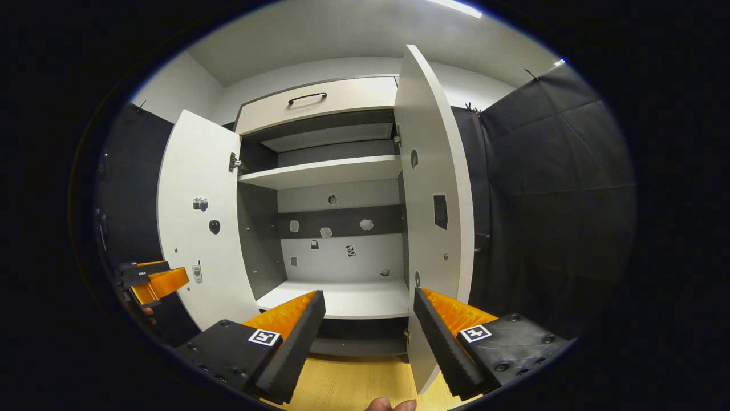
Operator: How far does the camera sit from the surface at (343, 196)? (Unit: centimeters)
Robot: 72.0 cm
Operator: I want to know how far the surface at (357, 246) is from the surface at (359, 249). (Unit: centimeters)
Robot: 1.5 cm
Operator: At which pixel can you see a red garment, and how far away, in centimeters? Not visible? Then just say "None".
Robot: None
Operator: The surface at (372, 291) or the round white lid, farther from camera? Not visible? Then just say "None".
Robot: None
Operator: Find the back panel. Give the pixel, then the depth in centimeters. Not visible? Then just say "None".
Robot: (336, 257), 71.6 cm
